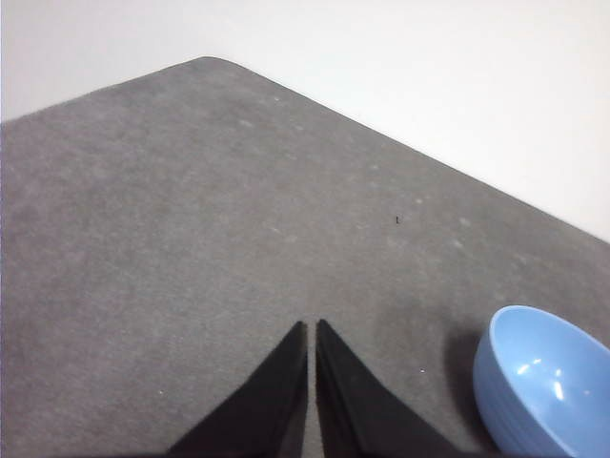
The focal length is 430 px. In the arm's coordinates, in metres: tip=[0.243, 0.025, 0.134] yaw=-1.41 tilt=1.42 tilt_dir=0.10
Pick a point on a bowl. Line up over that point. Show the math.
Bowl: pixel (543, 382)
Where the gripper would land: below the image
Offset right in the image ≈ 0.228 m
Offset up in the image ≈ 0.137 m
Image right, in the arm's axes = (cos(yaw), sin(yaw)) = (cos(-1.41), sin(-1.41)) = (0.160, -0.987)
Image up, in the arm's axes = (-sin(yaw), cos(yaw)) = (0.987, 0.160)
Move = offset right × image right + offset up × image up = 0.228 × (0.160, -0.987) + 0.137 × (0.987, 0.160) = (0.172, -0.203) m
Target = tip + move = (0.243, 0.025) + (0.172, -0.203) = (0.415, -0.178) m
Distance to move = √(0.172² + (-0.203)²) = 0.266 m
Already lined up (within 0.02 m)? 0.266 ≥ 0.02, so no
